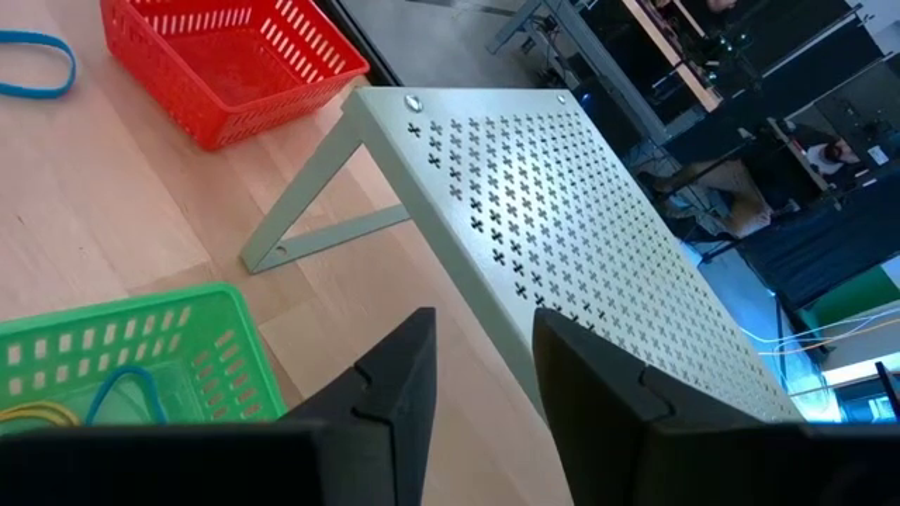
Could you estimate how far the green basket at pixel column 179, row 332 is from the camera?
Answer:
0.214 m.
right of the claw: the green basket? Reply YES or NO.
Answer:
NO.
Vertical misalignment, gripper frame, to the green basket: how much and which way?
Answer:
0.055 m down.
